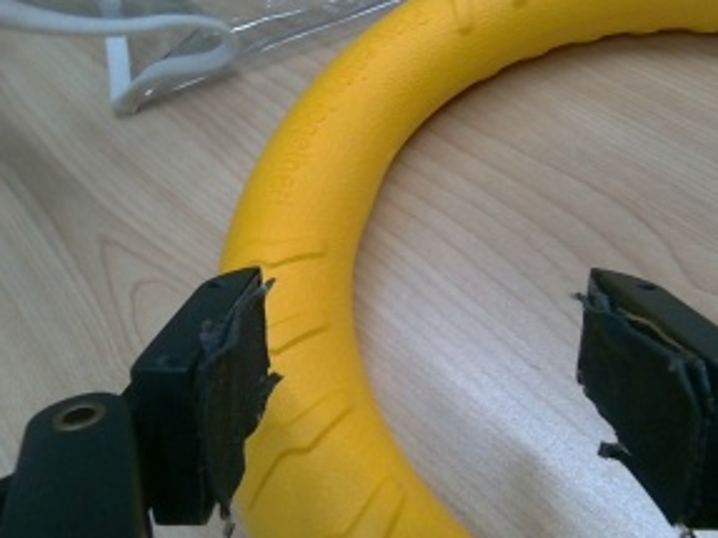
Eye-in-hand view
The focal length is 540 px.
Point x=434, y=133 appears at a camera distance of 20.9 cm.
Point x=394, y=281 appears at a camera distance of 18.1 cm.
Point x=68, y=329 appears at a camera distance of 19.7 cm.
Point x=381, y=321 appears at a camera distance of 17.4 cm.
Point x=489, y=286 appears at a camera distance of 17.4 cm.
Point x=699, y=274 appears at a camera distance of 16.4 cm.
